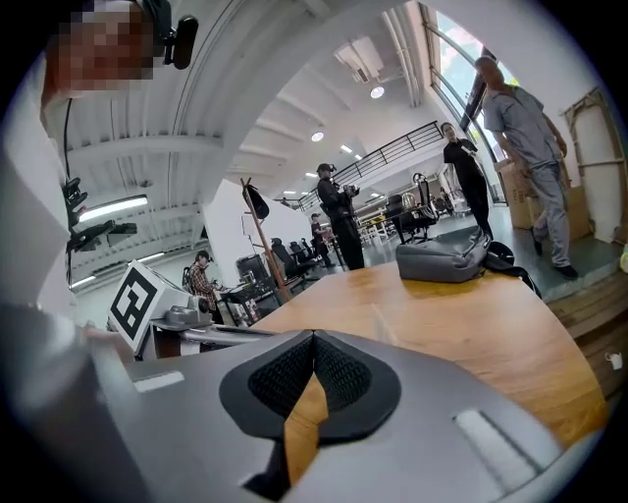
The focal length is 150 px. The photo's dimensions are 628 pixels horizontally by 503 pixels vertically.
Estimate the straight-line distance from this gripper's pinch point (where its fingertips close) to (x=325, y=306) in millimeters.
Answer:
541

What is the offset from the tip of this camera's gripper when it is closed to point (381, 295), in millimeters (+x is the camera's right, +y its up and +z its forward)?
(254, -98, 402)

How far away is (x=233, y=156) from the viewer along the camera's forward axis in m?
1.739

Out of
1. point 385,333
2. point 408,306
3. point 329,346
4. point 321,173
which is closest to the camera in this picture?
point 329,346

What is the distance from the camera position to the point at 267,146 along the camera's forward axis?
4.389m

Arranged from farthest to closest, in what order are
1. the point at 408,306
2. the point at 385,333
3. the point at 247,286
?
the point at 247,286, the point at 408,306, the point at 385,333

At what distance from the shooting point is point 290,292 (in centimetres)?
289.0

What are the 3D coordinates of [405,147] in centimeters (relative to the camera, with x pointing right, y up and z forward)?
(348.6, 404.1, 439.0)

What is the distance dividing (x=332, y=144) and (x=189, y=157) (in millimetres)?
5190

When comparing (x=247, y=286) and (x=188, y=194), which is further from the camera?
(x=188, y=194)

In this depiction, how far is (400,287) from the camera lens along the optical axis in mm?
497

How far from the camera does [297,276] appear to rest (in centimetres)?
292.0

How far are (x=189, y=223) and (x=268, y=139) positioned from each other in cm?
361.9

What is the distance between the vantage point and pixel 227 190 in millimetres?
3189

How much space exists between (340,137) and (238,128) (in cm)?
490.4

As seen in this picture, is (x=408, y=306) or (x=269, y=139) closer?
(x=408, y=306)

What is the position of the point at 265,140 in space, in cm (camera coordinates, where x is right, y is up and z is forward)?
(-162.6, 378.5, 412.3)

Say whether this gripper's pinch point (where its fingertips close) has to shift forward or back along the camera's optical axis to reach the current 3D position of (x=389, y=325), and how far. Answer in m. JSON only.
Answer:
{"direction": "forward", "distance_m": 0.230}

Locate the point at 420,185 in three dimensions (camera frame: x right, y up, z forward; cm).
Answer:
(155.7, 100.9, 178.1)

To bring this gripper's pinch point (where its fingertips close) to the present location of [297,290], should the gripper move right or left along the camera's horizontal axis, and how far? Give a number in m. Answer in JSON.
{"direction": "left", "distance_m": 0.316}

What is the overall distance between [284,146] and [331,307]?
19.572 ft

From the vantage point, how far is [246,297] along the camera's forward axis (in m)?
1.537

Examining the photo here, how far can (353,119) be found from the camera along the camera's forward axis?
13.627 feet

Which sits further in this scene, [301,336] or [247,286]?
[247,286]

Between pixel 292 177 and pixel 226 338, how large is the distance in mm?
6698

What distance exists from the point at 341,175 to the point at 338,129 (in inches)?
78.84

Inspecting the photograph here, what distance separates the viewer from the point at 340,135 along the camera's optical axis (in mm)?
4698
